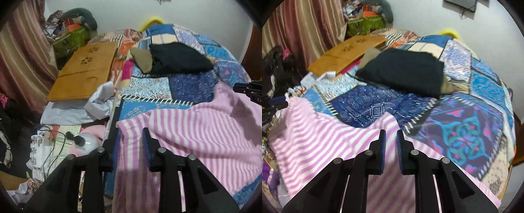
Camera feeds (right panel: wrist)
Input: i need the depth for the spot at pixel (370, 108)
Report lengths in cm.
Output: Close to 22.1 cm.
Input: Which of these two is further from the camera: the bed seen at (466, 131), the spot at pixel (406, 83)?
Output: It would be the spot at pixel (406, 83).
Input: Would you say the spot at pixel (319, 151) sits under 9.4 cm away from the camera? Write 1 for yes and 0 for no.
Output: 0
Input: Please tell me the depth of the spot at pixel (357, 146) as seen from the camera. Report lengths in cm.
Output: The depth is 15.0 cm.
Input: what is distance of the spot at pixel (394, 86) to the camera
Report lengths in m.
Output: Roughly 0.261 m from the viewpoint.
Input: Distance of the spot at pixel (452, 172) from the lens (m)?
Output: Around 0.051 m.
